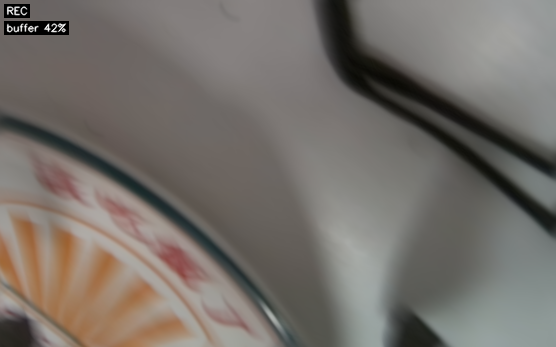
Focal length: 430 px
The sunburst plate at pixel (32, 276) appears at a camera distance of 118 millimetres.
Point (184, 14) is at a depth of 81 millimetres.
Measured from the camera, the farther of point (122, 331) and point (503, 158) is point (122, 331).
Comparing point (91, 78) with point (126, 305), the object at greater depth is point (126, 305).
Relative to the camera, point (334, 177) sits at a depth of 96 millimetres.
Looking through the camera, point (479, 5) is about 76 millimetres away.
